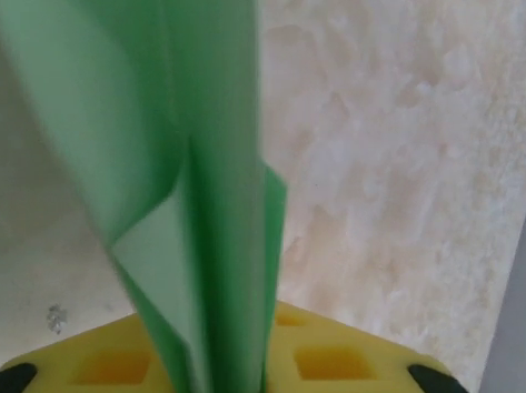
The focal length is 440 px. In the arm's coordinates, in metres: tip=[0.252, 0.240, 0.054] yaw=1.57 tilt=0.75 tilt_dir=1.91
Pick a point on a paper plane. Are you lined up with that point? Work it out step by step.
Paper plane: pixel (144, 49)
Going straight down, the gripper lands at: (121, 250)
Offset right in the image ≈ 0.002 m
Offset up in the image ≈ 0.057 m
Image right, in the arm's axes = (cos(yaw), sin(yaw)) = (cos(1.57), sin(1.57)) = (0.001, 1.000)
Image up, in the arm's axes = (-sin(yaw), cos(yaw)) = (-1.000, 0.001)
Move = offset right · image right + offset up · image up = 0.002 · (0.001, 1.000) + 0.057 · (-1.000, 0.001) = (-0.057, 0.002) m
Target = tip + move = (0.252, 0.240) + (-0.057, 0.002) = (0.195, 0.242) m
Distance to move = √((-0.057)² + 0.002²) = 0.057 m
Lined up (within 0.02 m)? 0.057 ≥ 0.02, so no
